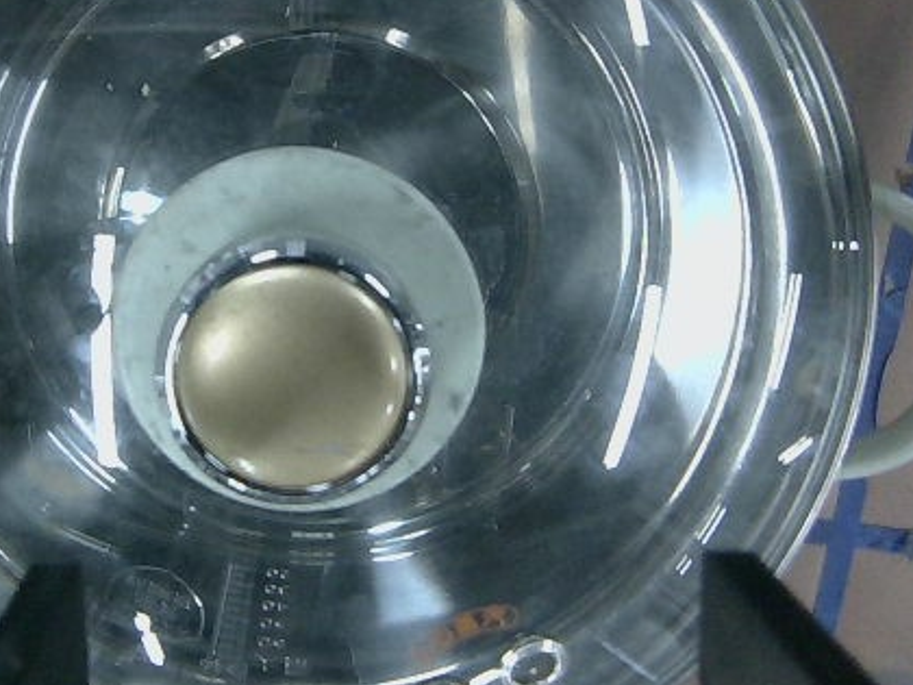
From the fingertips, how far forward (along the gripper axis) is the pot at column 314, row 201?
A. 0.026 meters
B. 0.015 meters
A
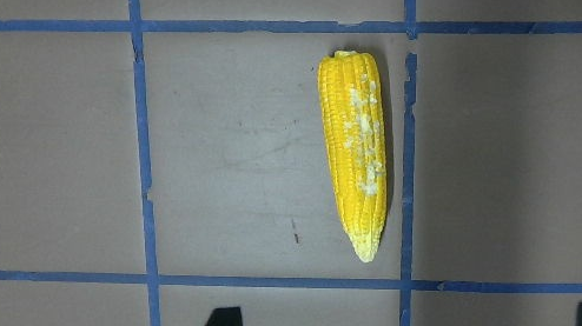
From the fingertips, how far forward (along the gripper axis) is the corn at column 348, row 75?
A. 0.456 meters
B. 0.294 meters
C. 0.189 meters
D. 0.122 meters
B
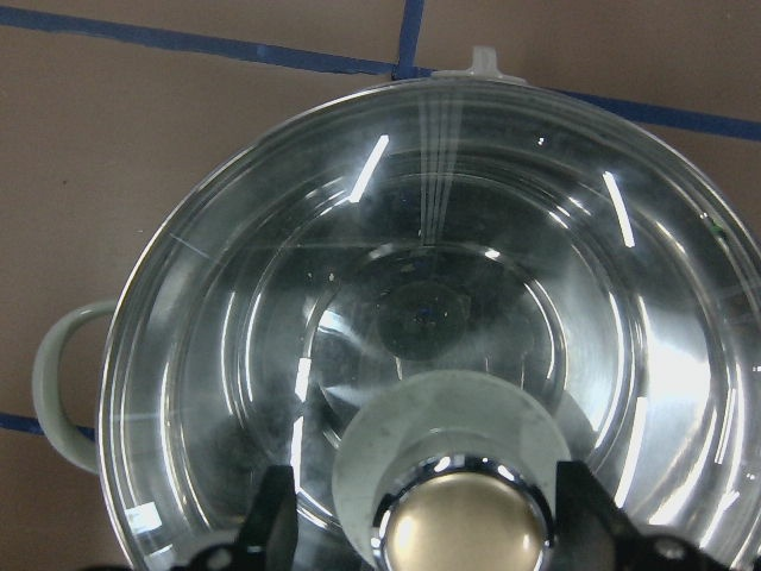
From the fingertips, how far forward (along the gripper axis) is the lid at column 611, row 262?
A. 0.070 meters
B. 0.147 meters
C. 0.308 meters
A
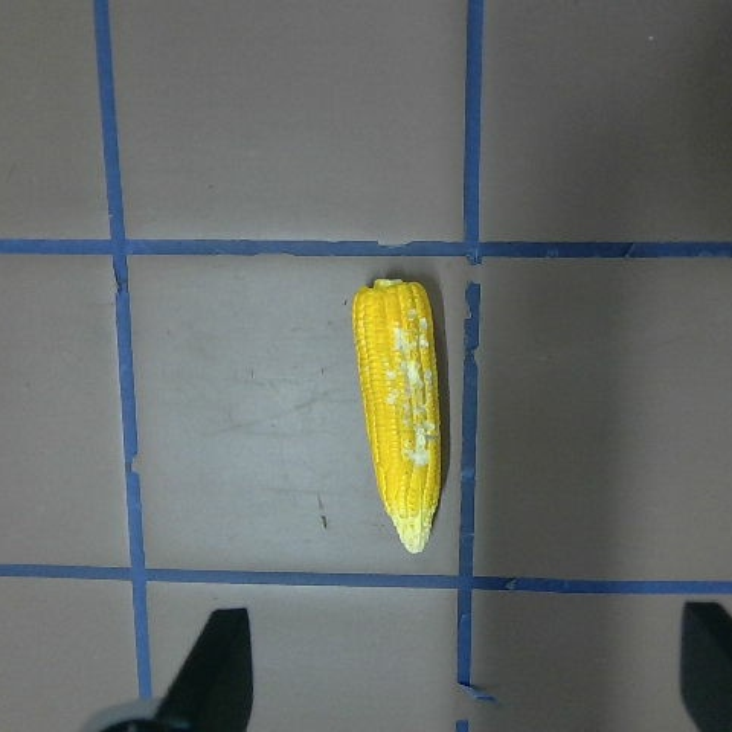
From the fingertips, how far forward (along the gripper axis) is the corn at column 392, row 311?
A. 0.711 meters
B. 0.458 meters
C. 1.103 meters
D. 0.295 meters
D
